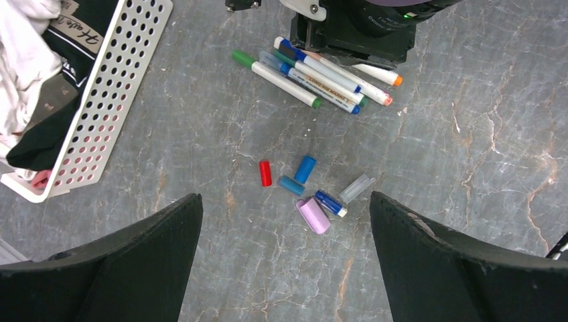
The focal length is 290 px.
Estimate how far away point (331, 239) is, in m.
0.351
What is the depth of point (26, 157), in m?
0.307
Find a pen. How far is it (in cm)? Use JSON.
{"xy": [241, 56], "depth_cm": 34.5}
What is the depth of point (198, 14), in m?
0.362
